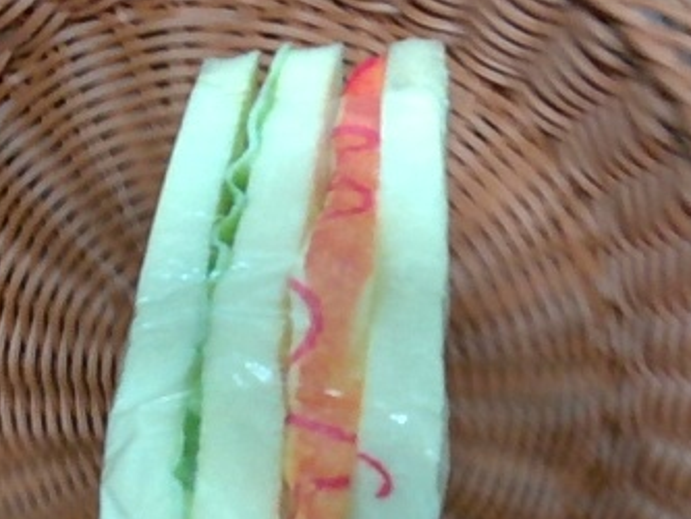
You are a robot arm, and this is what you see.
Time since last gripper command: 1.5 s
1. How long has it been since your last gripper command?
It has been 1.5 seconds since my last gripper command.
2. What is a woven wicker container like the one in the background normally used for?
It is normally used for holding, storing or carrying things.
3. How far away does the sandwich at pixel (289, 416) sit from the point where this was shot? Answer in centimetres.
11.4 cm.
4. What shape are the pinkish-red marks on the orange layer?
Mostly thin, curved lines
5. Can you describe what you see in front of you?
A layered sandwich, or a toy version of one, is seen up close with pale bread-like slices, a wavy green layer and an orange-red layer with pinkish-red curved marks. It has a shiny, clear covering over part of it. Behind it is a brown woven wicker surface.
